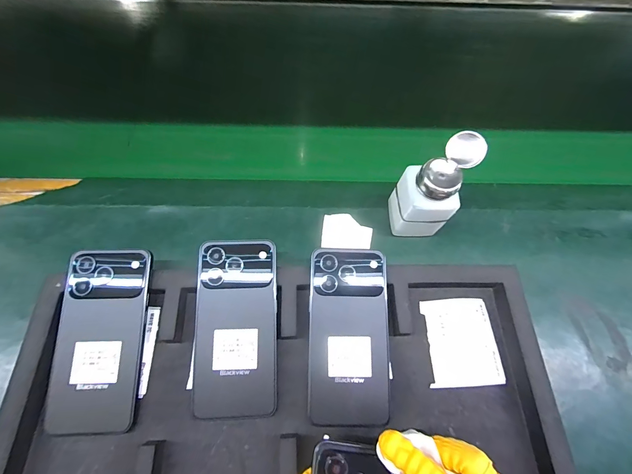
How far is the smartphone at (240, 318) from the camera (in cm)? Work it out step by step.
Edge pixels: (234, 241), (234, 418)
Physical size across the view ~ 16.8 cm
Size in the image = 418 - 241 = 177 px
Focal length ~ 310 px
Distance = focal length * physical size / size in the image = 310 * 16.8 / 177 = 29.4 cm
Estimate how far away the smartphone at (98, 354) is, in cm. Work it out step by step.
Edge pixels: (107, 250), (87, 434)
Physical size across the view ~ 17.0 cm
Size in the image = sqrt((107 - 87)**2 + (434 - 250)**2) = 185 px
Distance = focal length * physical size / size in the image = 310 * 17.0 / 185 = 28.5 cm
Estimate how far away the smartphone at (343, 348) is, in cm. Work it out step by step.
Edge pixels: (349, 249), (349, 426)
Physical size across the view ~ 16.9 cm
Size in the image = 426 - 249 = 177 px
Distance = focal length * physical size / size in the image = 310 * 16.9 / 177 = 29.6 cm
